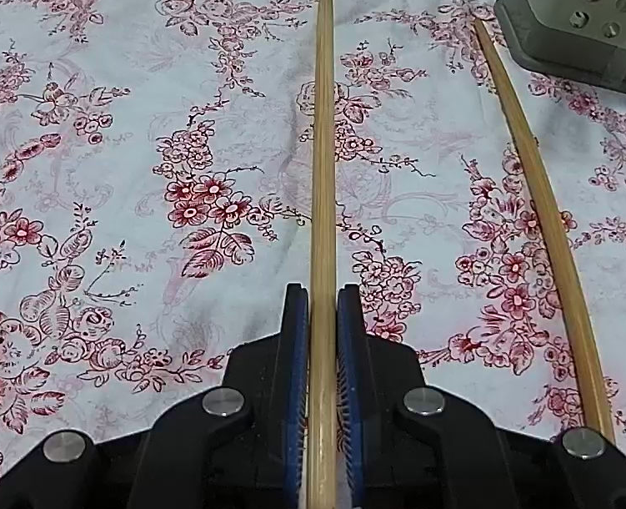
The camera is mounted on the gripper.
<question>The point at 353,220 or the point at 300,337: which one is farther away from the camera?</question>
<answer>the point at 353,220</answer>
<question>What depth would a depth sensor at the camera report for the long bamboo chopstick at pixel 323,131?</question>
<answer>16.5 cm</answer>
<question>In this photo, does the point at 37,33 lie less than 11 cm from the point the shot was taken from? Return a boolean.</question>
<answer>false</answer>
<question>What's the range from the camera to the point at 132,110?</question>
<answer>16.3 cm</answer>
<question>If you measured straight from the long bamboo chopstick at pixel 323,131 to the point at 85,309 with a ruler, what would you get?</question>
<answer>9.3 cm</answer>
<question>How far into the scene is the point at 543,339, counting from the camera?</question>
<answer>14.2 cm</answer>
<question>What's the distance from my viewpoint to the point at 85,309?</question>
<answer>12.6 cm</answer>
